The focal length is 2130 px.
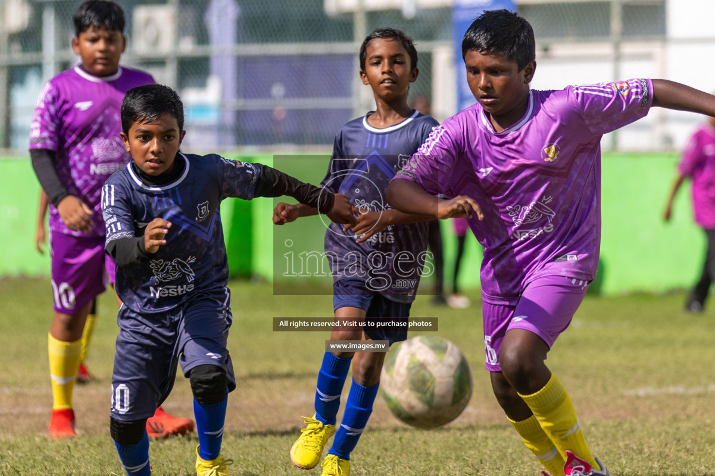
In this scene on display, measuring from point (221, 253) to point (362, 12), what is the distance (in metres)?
22.2

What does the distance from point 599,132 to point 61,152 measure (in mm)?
4373

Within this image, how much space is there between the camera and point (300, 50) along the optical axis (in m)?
31.4

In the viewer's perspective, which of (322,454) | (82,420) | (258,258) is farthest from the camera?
(258,258)

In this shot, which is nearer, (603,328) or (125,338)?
(125,338)

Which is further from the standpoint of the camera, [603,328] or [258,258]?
[258,258]

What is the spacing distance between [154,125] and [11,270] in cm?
2517

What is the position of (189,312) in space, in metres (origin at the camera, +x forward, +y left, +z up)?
(8.15, 0.65, -0.28)

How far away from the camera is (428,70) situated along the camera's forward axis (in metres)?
32.5

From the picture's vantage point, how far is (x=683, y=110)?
7.84m

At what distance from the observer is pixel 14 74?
34546mm

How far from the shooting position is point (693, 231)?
2824cm

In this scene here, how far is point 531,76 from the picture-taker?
8.42m

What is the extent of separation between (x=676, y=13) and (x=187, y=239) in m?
24.5

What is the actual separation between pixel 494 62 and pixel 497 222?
67cm

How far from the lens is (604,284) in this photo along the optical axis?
29.0 m

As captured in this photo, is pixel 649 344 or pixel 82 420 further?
pixel 649 344

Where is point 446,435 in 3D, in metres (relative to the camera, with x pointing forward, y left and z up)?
(11.45, -0.48, -1.06)

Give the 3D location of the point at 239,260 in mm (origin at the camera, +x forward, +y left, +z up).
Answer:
(30887, 1711, -333)

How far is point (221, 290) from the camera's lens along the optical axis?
840cm

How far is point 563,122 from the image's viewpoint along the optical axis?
8043 millimetres

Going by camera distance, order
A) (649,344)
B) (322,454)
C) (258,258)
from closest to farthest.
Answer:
1. (322,454)
2. (649,344)
3. (258,258)

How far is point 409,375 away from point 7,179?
2305 centimetres
